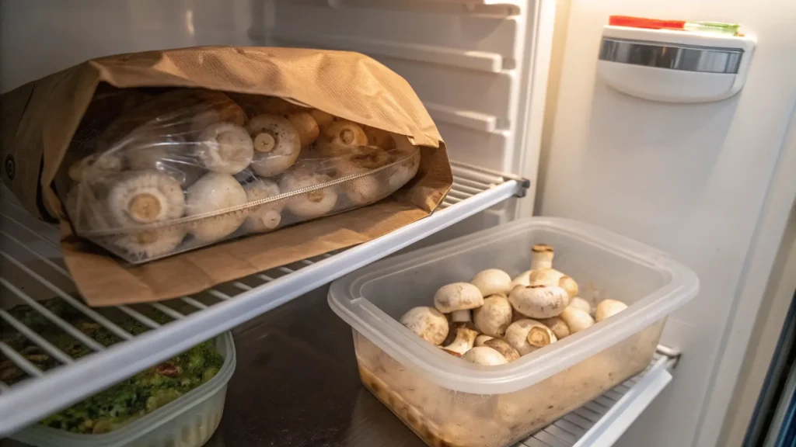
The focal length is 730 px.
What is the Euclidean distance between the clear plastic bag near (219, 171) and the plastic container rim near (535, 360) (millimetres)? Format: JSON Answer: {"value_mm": 256}
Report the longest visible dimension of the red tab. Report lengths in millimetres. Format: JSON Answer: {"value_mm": 64}
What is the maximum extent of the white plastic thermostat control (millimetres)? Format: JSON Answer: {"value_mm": 123}
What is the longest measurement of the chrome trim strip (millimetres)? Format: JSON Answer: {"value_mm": 114}
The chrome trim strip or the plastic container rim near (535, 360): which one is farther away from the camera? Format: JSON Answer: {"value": "chrome trim strip"}
